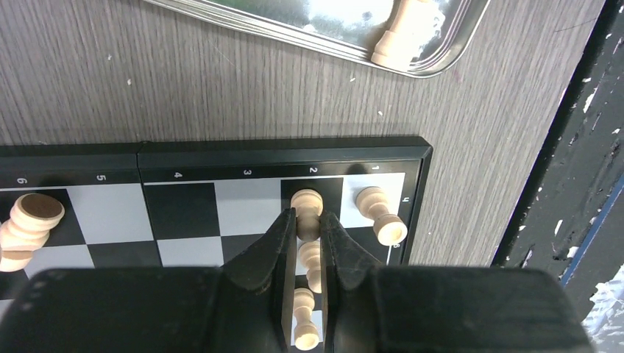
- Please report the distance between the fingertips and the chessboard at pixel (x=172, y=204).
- 2.5 in
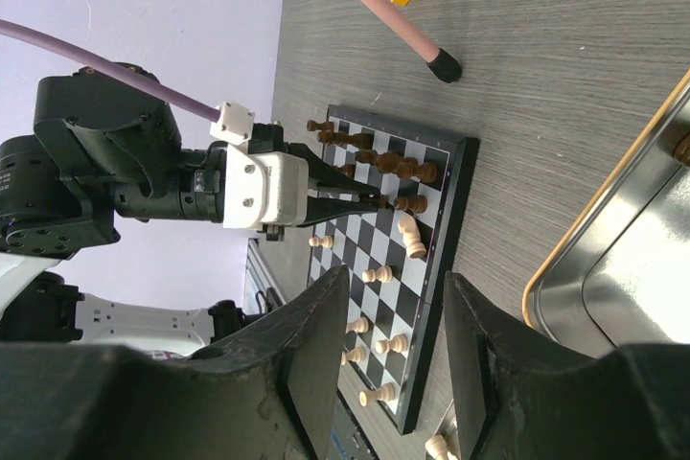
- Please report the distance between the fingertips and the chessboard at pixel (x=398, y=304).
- 9.9 in
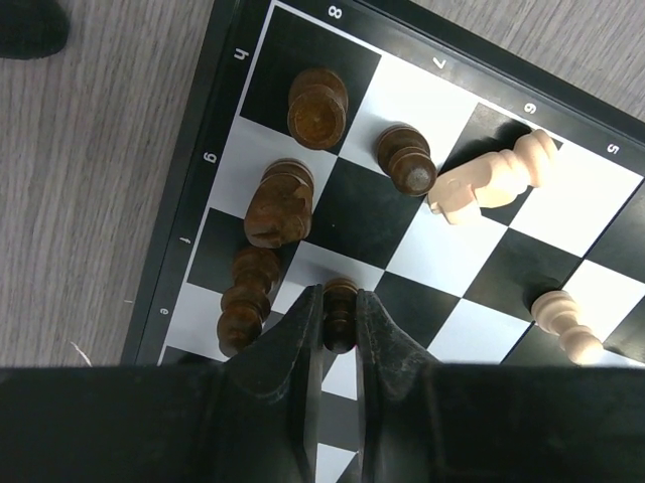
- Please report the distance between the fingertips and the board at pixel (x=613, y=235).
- 3.9 in
